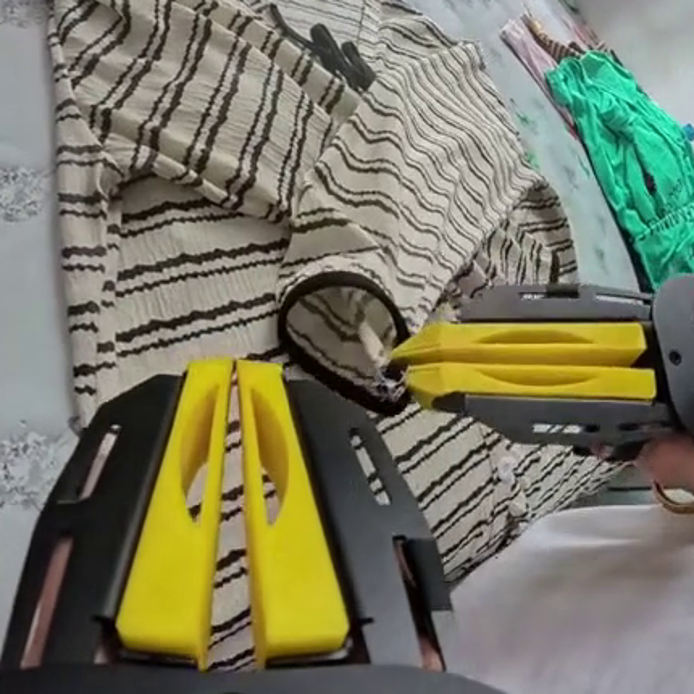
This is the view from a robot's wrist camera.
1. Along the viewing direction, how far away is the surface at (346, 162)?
324 millimeters
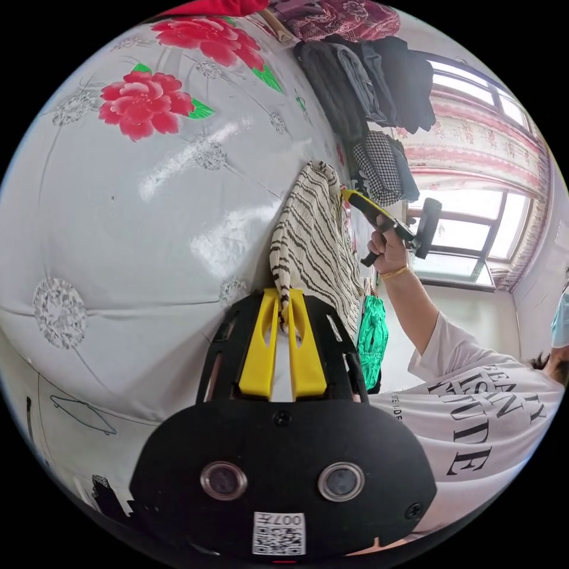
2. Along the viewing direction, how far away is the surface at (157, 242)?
80 millimeters
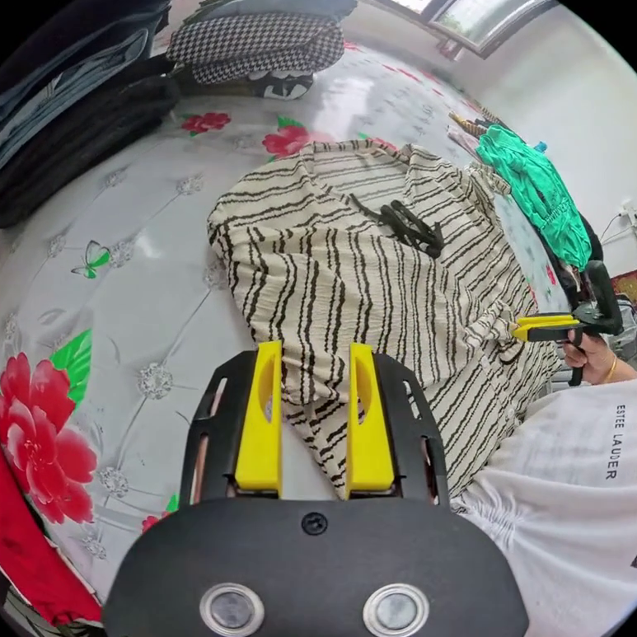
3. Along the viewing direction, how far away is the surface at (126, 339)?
187 millimeters
